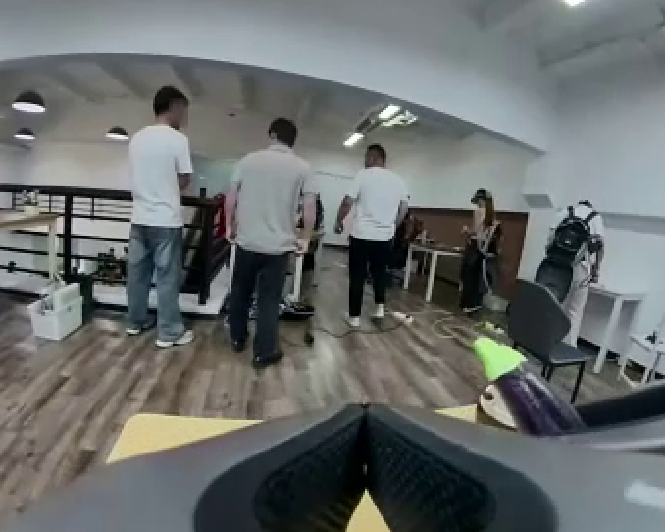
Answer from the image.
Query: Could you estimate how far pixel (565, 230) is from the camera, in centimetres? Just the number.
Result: 209
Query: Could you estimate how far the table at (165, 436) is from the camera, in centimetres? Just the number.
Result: 31
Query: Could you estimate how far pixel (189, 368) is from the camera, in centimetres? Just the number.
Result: 165
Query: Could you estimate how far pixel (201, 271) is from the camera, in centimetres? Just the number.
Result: 251
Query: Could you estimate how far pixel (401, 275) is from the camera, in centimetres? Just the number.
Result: 552
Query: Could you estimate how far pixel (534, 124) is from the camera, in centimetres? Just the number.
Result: 284
